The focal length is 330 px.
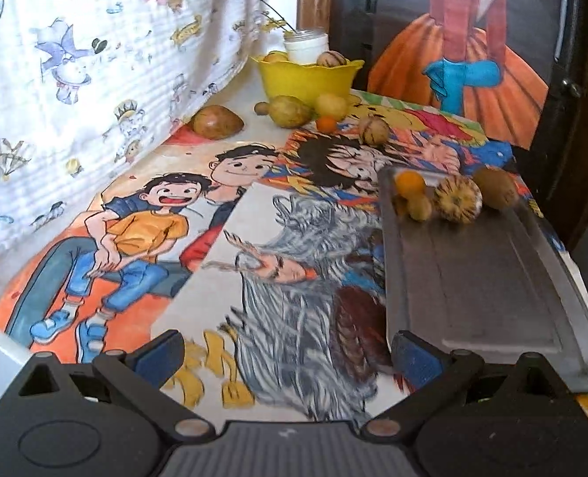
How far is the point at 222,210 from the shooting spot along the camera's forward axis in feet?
1.015

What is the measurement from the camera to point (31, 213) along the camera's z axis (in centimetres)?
19.2

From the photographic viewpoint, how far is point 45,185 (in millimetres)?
197

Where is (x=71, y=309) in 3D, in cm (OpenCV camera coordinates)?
(-15.9, 4.9, 19.0)

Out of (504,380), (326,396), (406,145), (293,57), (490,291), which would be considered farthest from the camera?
(293,57)

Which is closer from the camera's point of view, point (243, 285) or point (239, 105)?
point (243, 285)

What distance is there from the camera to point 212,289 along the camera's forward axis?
8.69 inches

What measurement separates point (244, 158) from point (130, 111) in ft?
0.548

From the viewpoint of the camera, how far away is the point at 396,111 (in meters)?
0.642

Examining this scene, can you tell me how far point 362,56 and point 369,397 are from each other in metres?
0.937

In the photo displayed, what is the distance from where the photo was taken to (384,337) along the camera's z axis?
19.5cm

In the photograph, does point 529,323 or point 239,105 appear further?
point 239,105

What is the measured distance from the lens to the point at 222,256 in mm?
252

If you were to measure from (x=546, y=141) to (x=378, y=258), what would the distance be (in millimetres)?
1043

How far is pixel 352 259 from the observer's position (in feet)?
0.847

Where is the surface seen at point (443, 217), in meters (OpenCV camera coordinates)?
(0.160, -0.023, 0.324)

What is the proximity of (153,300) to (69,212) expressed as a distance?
144mm

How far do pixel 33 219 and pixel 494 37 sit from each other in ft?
3.636

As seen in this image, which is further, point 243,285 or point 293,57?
point 293,57

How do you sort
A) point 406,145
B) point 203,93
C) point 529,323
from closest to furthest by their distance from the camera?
point 529,323 < point 203,93 < point 406,145

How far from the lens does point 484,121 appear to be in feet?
2.829

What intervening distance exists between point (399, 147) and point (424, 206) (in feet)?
0.668

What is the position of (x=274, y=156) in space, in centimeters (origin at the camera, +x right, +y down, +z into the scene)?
(-2.5, -10.8, 42.1)
